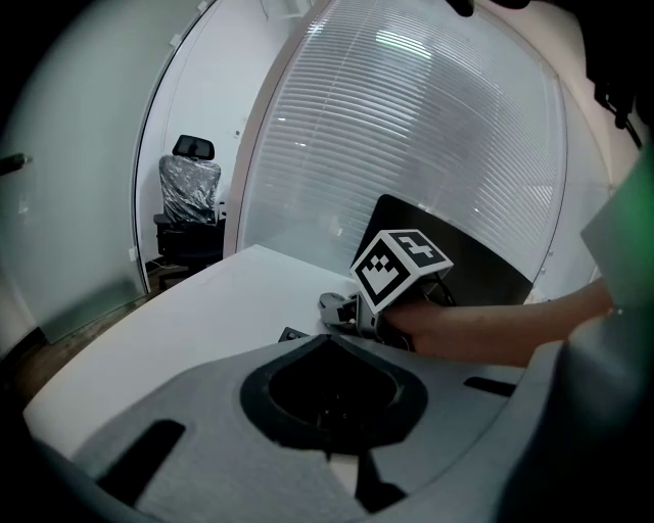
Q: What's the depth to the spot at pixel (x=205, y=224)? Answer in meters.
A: Roughly 1.078 m
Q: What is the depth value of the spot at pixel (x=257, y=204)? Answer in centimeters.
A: Roughly 44.1 cm
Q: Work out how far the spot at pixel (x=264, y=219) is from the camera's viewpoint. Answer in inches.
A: Roughly 17.8 in
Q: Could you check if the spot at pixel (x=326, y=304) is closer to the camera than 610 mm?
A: Yes
